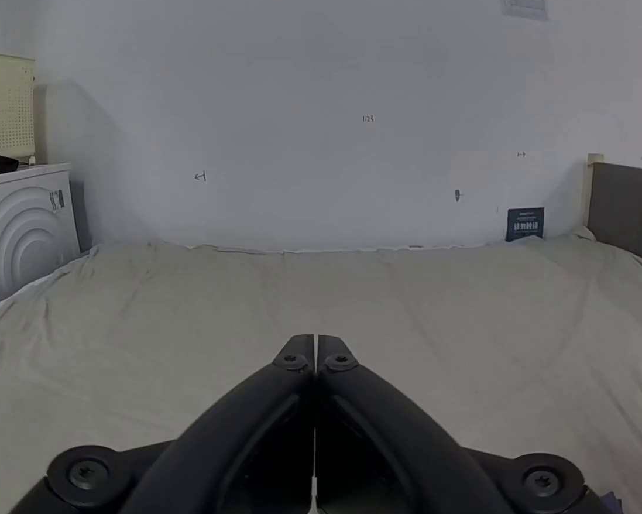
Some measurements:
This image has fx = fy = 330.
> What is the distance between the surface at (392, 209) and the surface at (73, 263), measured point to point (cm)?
113.5 cm
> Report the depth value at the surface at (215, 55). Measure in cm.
102.7 cm
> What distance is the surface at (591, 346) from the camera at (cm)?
49.8 cm
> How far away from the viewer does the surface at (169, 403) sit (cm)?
46.4 cm
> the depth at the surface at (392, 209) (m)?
1.188 m
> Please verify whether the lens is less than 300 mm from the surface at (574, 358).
No
